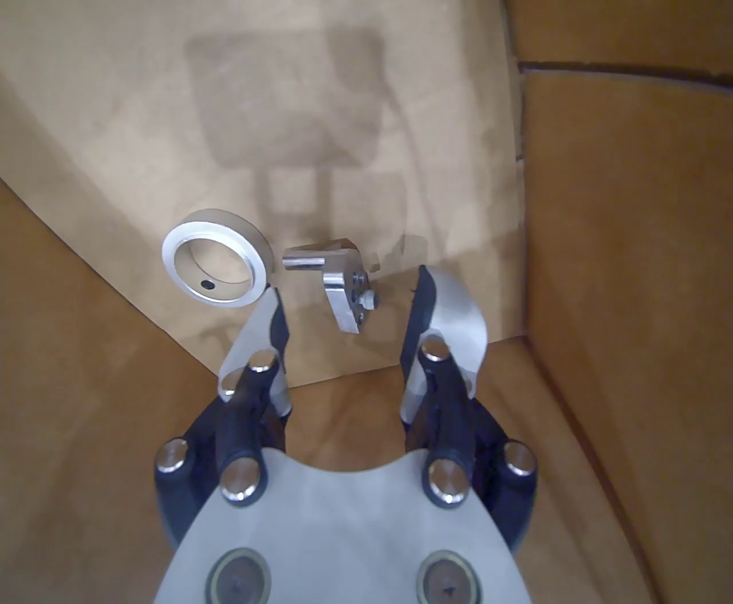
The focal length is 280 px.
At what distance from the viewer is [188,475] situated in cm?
6.5

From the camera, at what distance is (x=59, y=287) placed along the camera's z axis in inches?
5.12

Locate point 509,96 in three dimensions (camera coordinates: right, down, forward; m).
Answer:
(0.057, -0.072, 0.094)

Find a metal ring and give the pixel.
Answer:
(216, 258)

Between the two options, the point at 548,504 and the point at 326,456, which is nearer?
the point at 548,504

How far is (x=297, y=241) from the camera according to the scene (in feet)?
0.44

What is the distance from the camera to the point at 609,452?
101mm

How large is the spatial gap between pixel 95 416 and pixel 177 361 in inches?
2.13

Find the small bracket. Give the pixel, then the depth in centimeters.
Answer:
(343, 285), 11.7 centimeters

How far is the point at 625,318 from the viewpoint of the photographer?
0.07 m

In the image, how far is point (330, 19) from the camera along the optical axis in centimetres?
8.3

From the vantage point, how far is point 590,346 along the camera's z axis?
0.324ft

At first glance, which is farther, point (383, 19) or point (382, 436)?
point (382, 436)

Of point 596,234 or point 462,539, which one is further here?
point 596,234

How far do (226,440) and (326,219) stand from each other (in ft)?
0.31

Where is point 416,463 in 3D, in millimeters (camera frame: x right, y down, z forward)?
(14, 39, 60)

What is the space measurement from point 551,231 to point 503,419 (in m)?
0.10

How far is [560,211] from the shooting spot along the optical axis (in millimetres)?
93

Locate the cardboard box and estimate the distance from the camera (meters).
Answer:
[631,239], 0.065 meters

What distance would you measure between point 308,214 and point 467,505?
115 mm
